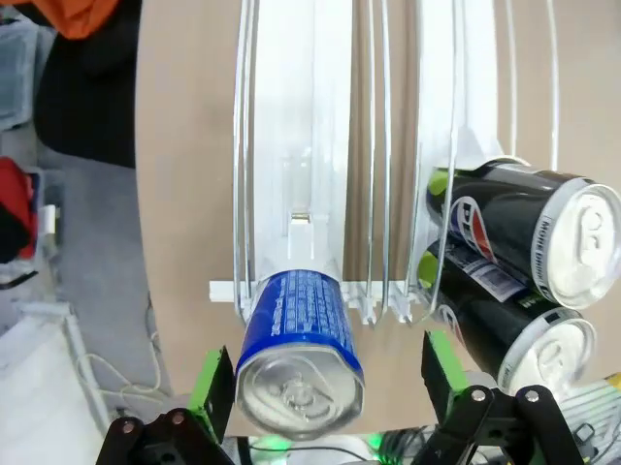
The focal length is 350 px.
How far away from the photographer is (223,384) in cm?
12.8

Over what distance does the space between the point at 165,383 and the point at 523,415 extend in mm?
1514

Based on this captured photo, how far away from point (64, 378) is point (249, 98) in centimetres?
153.8

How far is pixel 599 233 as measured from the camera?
112 millimetres

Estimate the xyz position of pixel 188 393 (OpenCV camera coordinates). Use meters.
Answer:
(-0.117, 0.150, 0.303)

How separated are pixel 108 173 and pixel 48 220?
0.29 metres

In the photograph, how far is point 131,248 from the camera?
117.2 cm

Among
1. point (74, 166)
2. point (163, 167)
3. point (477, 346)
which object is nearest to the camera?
point (477, 346)

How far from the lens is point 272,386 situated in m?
0.12

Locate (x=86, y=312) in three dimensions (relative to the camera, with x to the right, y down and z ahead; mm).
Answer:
(-924, 306, 1230)

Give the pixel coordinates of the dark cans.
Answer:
(525, 241)

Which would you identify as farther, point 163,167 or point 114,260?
point 114,260

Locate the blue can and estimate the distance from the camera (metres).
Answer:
[296,339], 0.122 metres

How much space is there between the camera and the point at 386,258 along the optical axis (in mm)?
260

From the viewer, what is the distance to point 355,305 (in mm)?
269

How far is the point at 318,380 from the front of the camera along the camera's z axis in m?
0.12

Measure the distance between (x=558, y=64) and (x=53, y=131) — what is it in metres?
0.97

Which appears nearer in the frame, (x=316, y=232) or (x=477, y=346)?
(x=477, y=346)

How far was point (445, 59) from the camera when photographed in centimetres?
22.1
